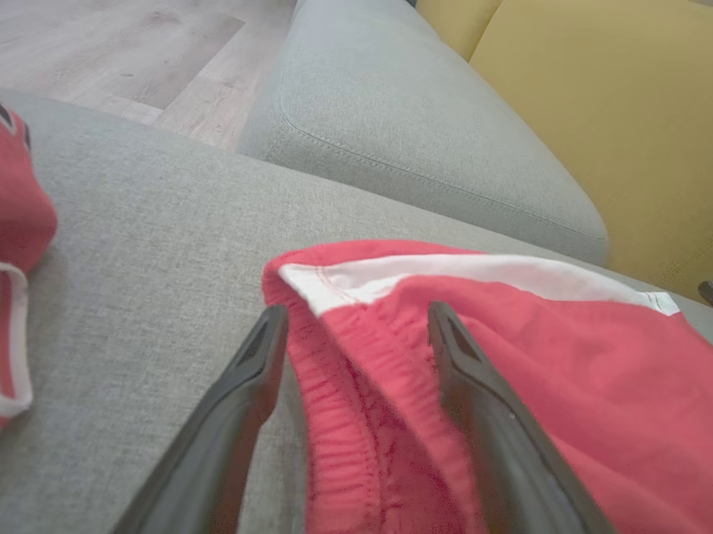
- Estimate how far from the lens the yellow backrest at <660, 134> is. (Unit: millimetres)
= 573
- Tell me how far it is between the point at <647, 127> and the yellow backrest at <660, 134>. (Unit: millimetres)
= 31
- i need the depth for the point at <677, 251>
(Unit: millimetres)
= 517
- What is the depth value of the point at <183, 117>? (Unit: millimetres)
= 988
- Which one is farther, camera-wise: the point at <479, 29> or the point at <240, 254>?
= point at <479, 29>
- What's the depth to the point at <647, 127>? (Unit: millimetres)
= 596
- What's the as-the-crow-flies distance from the point at <479, 29> to the point at <183, 117>? (Unit: millimetres)
= 1046
- Depth-wise, the point at <514, 438> or the point at <461, 122>: which comes first?
= point at <514, 438>
